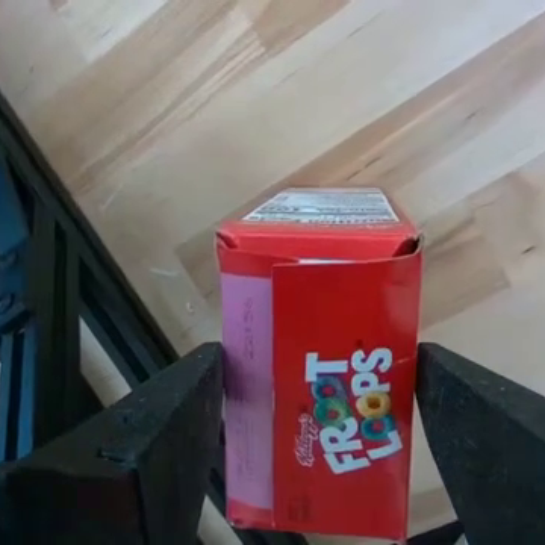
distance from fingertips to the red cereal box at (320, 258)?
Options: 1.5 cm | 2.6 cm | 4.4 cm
2.6 cm
